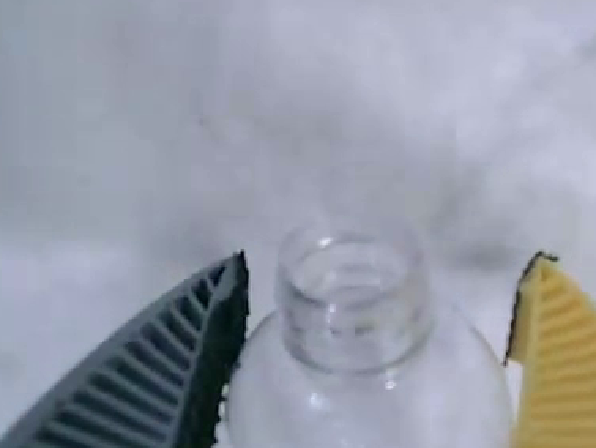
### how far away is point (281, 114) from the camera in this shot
0.116m

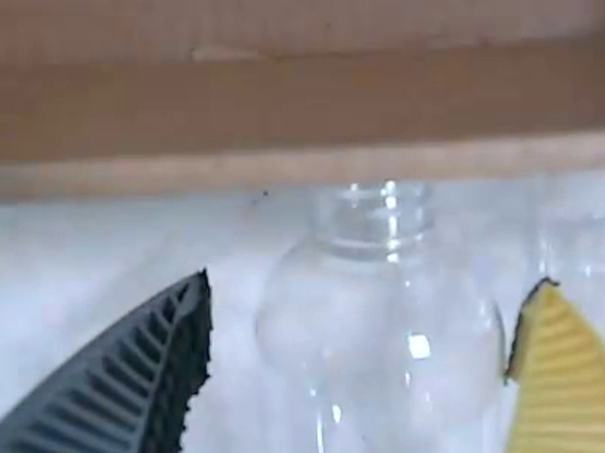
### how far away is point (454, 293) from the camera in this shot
0.140m

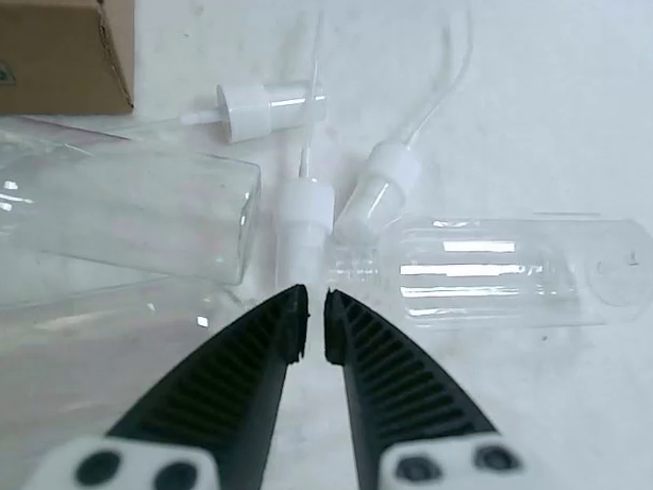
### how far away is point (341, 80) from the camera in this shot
0.238m

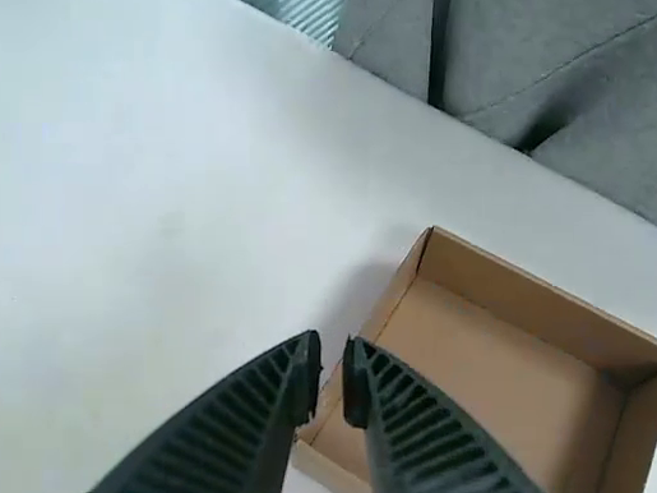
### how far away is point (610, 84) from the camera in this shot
0.345m

